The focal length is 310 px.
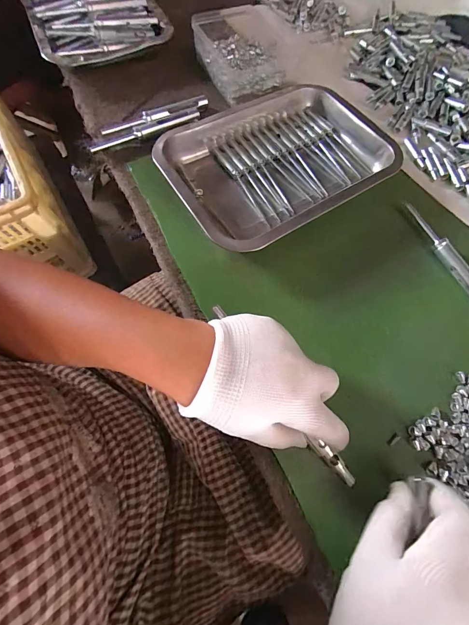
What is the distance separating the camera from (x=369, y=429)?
27.6 centimetres

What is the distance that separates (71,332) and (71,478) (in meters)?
0.098

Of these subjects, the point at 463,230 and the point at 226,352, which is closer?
the point at 226,352

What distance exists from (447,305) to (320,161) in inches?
8.99

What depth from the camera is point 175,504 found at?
374mm

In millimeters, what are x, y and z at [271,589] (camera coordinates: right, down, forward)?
(43, 284, 362)

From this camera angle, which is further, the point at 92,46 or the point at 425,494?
the point at 92,46

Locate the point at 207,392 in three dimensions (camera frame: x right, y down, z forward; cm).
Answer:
(-1.6, 4.9, 21.1)

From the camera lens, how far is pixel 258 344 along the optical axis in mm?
222

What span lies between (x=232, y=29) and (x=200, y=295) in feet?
1.427

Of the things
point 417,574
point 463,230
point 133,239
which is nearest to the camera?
point 417,574

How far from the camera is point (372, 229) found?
33.3 centimetres

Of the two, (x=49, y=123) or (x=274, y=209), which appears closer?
(x=274, y=209)

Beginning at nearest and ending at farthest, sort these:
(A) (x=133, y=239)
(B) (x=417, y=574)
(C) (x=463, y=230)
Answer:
(B) (x=417, y=574), (C) (x=463, y=230), (A) (x=133, y=239)

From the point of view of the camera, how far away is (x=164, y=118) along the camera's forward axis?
0.386m

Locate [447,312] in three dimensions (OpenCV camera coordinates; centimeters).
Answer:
(22.2, -0.1, 30.5)

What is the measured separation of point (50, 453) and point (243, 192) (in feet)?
0.968

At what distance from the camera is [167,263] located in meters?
0.336

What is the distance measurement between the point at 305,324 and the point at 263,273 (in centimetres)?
6.7

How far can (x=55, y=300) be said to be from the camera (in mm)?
267

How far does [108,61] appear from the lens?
432 millimetres

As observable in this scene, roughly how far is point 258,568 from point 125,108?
57.7cm

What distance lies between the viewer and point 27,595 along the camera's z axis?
18.0 centimetres
